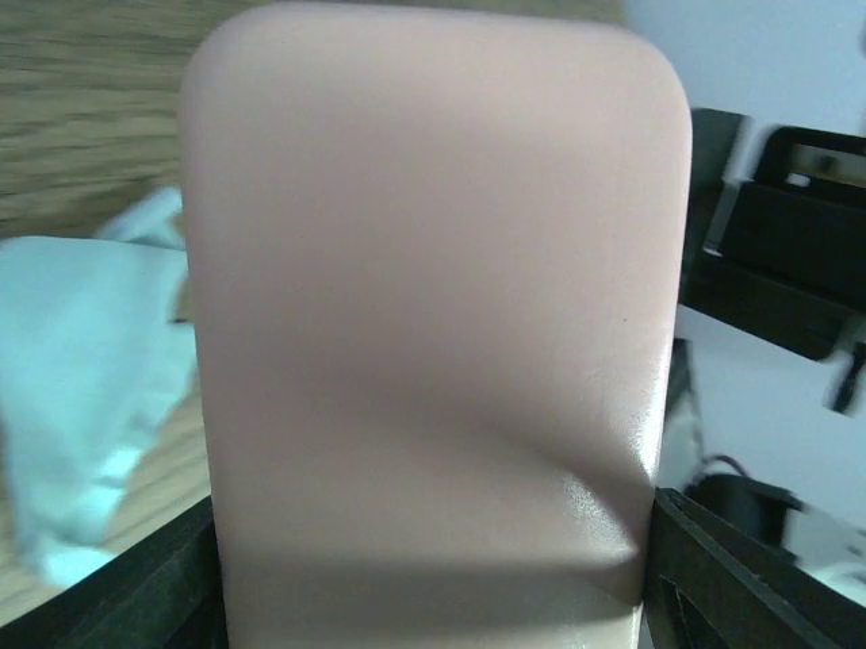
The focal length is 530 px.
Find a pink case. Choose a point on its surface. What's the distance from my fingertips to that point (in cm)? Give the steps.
Where the fingertips would meet: at (441, 522), depth ≈ 9.5 cm
Pink case: at (435, 199), depth ≈ 7.2 cm
Forward = object depth − fingertip depth = 7.2 − 9.5 = -2.3 cm
Right of the fingertips ≈ -0.1 cm
Down from the fingertips ≈ -5.2 cm
Total distance = √(forward² + right² + down²) = √((-2.3)² + (-0.1)² + (-5.2)²) = 5.7 cm
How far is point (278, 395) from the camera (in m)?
0.075
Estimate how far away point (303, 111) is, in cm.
6.8
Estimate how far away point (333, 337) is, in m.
0.074
